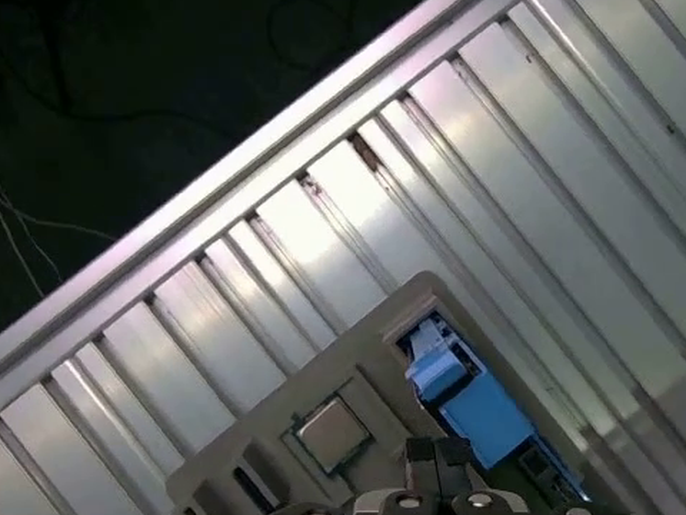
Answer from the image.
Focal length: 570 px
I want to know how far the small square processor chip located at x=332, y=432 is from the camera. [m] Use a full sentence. In this image, the depth of the small square processor chip located at x=332, y=432 is roughly 0.329 m.
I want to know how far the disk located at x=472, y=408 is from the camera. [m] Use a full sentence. In this image, the depth of the disk located at x=472, y=408 is roughly 0.190 m.
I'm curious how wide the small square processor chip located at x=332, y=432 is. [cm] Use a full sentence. Width-wise, the small square processor chip located at x=332, y=432 comes in at 3.2 cm.
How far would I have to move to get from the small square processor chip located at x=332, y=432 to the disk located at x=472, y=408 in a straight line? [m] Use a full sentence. distance from the small square processor chip located at x=332, y=432 to the disk located at x=472, y=408 is roughly 0.162 m
